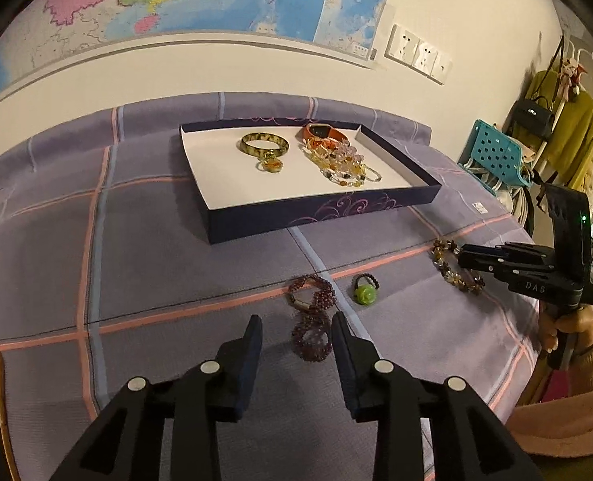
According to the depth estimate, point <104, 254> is 0.14 m from the camera.
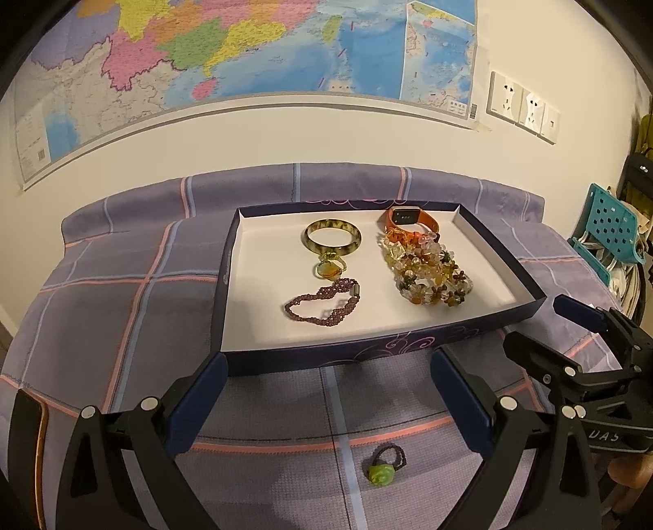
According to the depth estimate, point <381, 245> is 0.27 m from the camera.
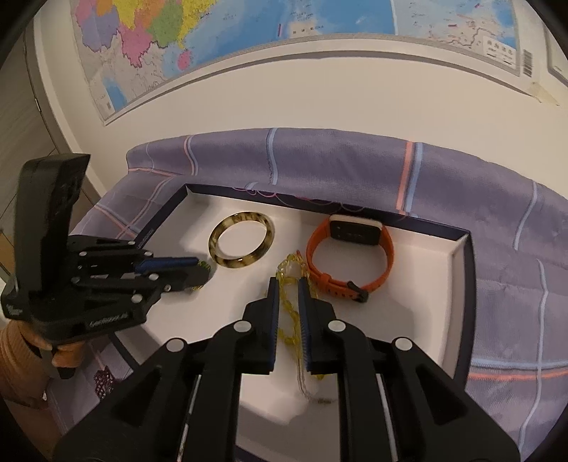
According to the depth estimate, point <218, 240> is 0.21 m from the camera.
